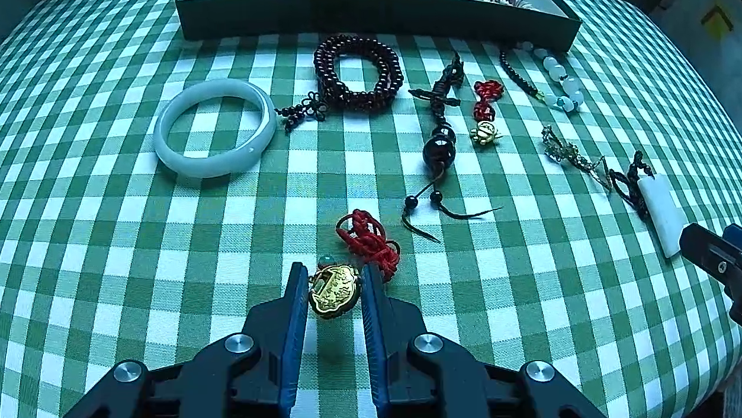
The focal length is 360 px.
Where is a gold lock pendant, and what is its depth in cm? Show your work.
Position in the image: (334, 291)
Edges: (335, 264), (335, 317)
Size in pixels = 317 - 264 = 53 px
Physical size: about 1.9 cm
Distance from the camera = focal length * physical size / size in pixels = 360 * 1.9 / 53 = 12.9 cm
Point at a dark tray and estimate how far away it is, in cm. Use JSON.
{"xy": [377, 12], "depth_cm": 23.8}
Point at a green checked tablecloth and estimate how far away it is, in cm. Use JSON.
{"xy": [99, 217], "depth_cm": 15.8}
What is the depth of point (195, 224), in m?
0.159
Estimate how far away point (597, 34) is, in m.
0.301
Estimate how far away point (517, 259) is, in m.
0.153
